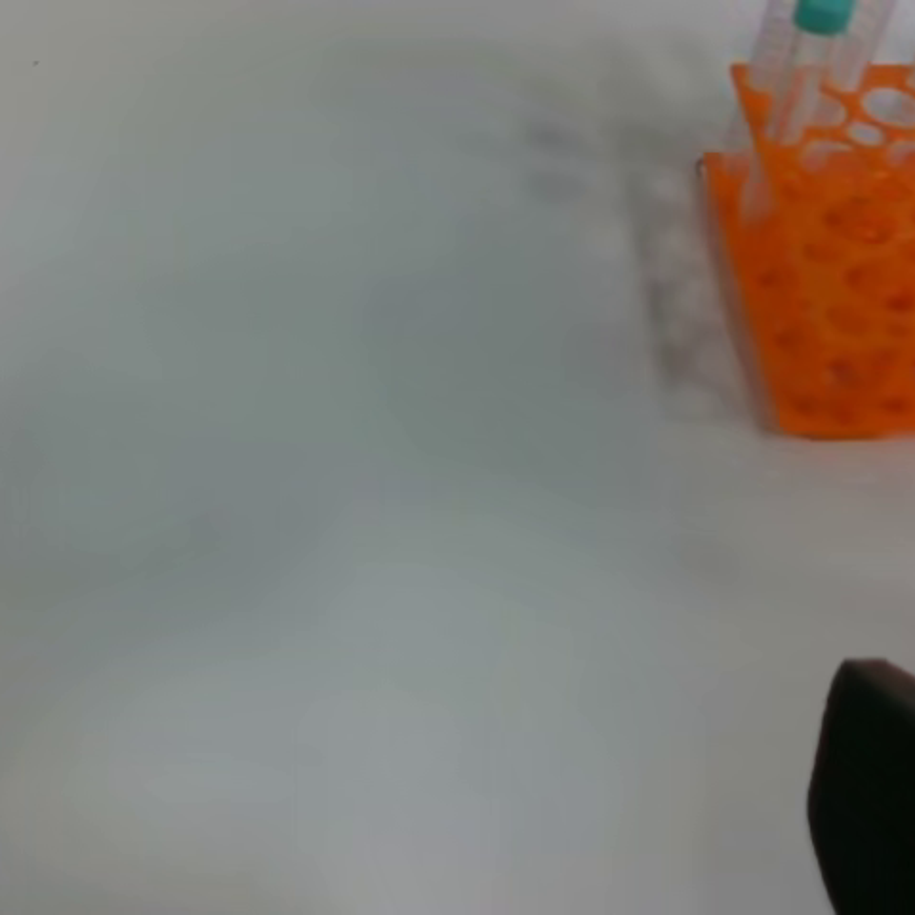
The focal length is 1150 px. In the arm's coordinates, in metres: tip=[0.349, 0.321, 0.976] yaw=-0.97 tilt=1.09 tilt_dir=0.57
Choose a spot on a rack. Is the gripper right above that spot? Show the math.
Rack: at (858, 286)
Spot straight below the gripper: below the picture
Error right in the picture ≈ 0.199 m
Error up in the picture ≈ 0.280 m
Picture right, in the arm's axes = (cos(yaw), sin(yaw)) = (cos(-0.97), sin(-0.97)) = (0.565, -0.825)
Picture up, in the arm's axes = (-sin(yaw), cos(yaw)) = (0.825, 0.565)
Move = error right × picture right + error up × picture up = 0.199 × (0.565, -0.825) + 0.280 × (0.825, 0.565) = (0.343, -0.006) m
Goal = tip + move = (0.349, 0.321) + (0.343, -0.006) = (0.692, 0.315) m
Length of the move = √(0.343² + (-0.006)²) = 0.343 m
Lined up (within 0.02 m)? 0.343 ≥ 0.02, so no
